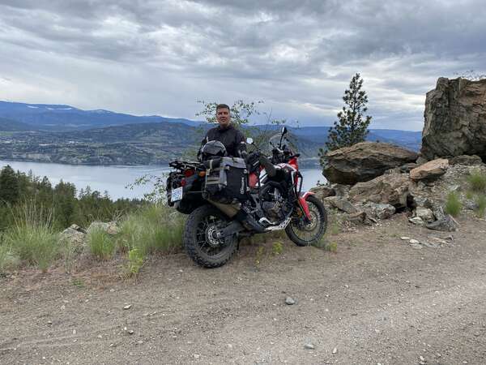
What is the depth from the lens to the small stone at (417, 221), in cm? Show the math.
Opposite edges: (408, 220), (425, 221)
Real size across the line of sight ≈ 34.5 cm
Apparent size = √((425 - 408)² + (221 - 220)²) = 17 px
Focal length ≈ 380 px
Depth = focal length × real size / apparent size = 380 × 34.5 / 17 = 771.2 cm
